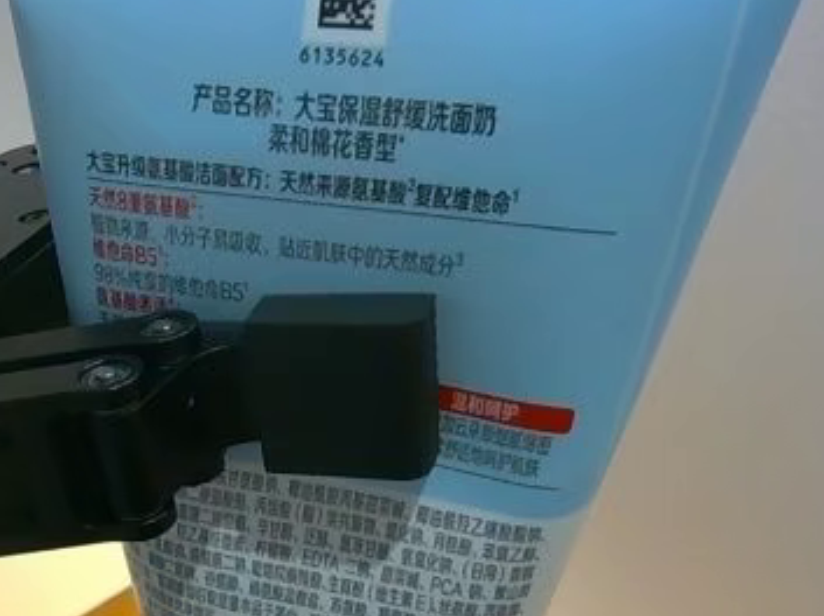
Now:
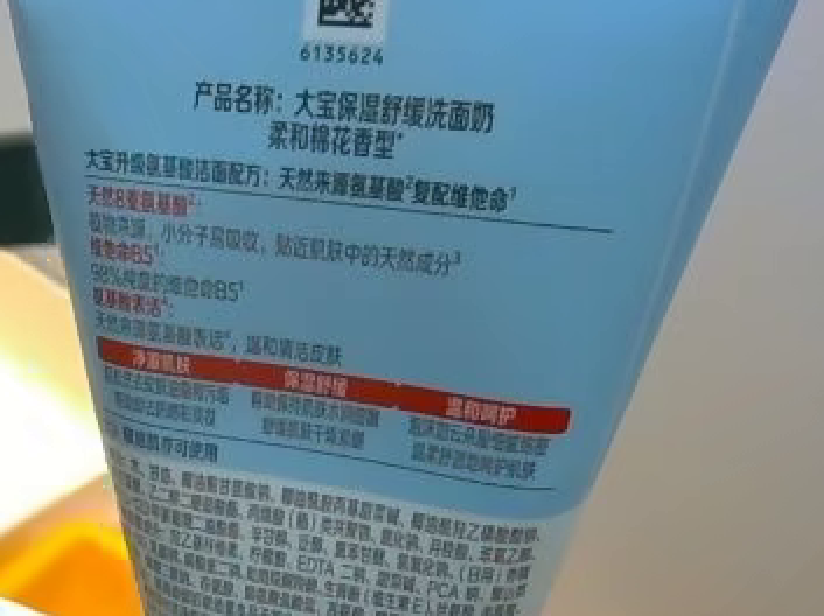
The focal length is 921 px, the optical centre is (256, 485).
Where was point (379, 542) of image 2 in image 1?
moved
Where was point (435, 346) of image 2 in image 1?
moved
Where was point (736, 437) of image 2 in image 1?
out of view
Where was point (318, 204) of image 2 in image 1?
moved
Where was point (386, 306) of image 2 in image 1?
moved
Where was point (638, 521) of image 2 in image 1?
out of view
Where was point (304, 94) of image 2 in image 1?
moved
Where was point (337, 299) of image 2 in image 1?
moved
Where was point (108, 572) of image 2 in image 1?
hidden
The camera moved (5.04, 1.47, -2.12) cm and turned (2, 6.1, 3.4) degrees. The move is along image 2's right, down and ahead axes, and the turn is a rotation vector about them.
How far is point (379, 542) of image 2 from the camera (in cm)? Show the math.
Match in image 1: it moved, so can't triangulate
Depth by eye ≈ 10.0 cm
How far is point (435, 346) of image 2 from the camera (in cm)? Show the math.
Match in image 1: it moved, so can't triangulate
Depth by eye ≈ 8.7 cm
